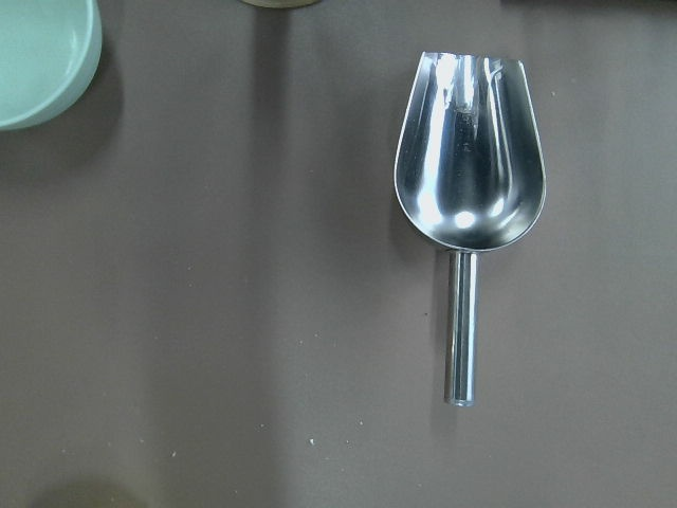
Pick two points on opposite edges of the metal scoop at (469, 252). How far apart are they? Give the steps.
Real size ≈ 23.2 cm
Edges: (469, 55), (469, 404)
Size in pixels = 404 - 55 = 349 px
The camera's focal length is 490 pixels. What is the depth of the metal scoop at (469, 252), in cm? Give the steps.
Distance from the camera = focal length * real size / size in pixels = 490 * 23.2 / 349 = 32.6 cm
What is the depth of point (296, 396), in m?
0.34
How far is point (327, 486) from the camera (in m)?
0.34
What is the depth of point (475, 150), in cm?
32.7
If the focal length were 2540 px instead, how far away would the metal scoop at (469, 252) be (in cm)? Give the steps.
Distance from the camera = focal length * real size / size in pixels = 2540 * 23.2 / 349 = 168.8 cm
